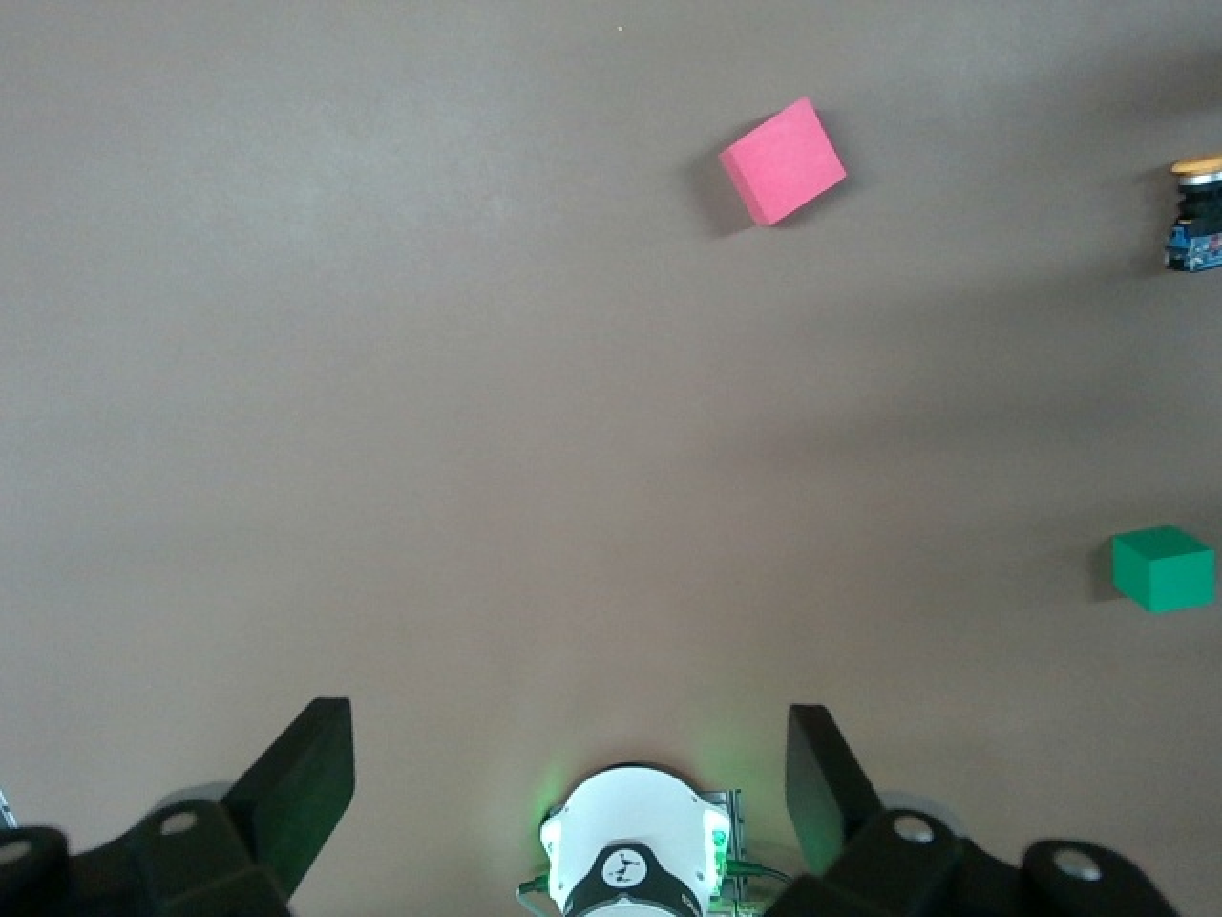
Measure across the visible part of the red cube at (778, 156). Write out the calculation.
Actual size: about 6.1 cm
Edge pixels: (758, 125), (808, 201)
Size in the image = sqrt((808 - 758)^2 + (201 - 125)^2) = 91 px
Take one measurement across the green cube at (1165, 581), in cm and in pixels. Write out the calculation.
Actual size: about 7.0 cm
Edge pixels: (1158, 528), (1169, 611)
Size in the image = sqrt((1169 - 1158)^2 + (611 - 528)^2) = 84 px
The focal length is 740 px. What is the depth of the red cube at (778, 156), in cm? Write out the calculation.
Depth = focal length * actual size / size in the image = 740 * 6.1 / 91 = 49.6 cm
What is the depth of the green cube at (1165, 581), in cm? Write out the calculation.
Depth = focal length * actual size / size in the image = 740 * 7.0 / 84 = 61.7 cm
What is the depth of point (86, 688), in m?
0.718
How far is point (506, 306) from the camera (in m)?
0.591
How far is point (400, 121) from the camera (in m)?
0.550
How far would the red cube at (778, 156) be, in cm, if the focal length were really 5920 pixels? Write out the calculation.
Depth = focal length * actual size / size in the image = 5920 * 6.1 / 91 = 396.8 cm
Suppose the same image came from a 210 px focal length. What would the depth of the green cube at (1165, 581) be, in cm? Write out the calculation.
Depth = focal length * actual size / size in the image = 210 * 7.0 / 84 = 17.5 cm
